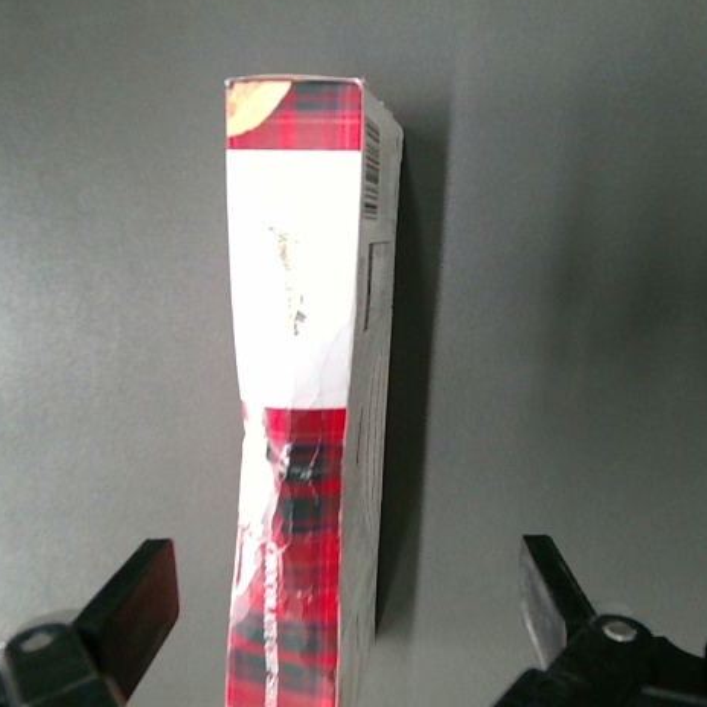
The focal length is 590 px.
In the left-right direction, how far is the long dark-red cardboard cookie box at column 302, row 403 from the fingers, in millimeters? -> Left: 13 millimeters.
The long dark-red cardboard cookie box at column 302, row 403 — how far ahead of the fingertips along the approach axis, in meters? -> 0.017 meters.
